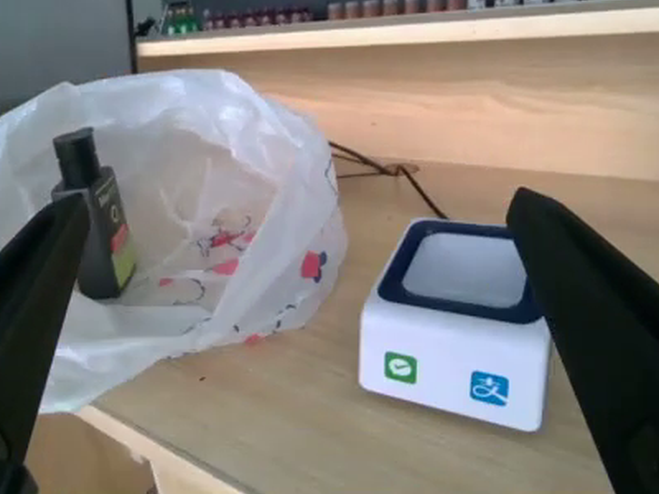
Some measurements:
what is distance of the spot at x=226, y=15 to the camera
231.7 cm
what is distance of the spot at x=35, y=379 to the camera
8.7 cm
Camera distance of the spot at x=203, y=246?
51.2 cm
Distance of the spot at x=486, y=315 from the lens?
30.1 cm
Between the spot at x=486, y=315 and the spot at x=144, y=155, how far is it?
34.1 cm
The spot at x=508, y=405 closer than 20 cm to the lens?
Nope
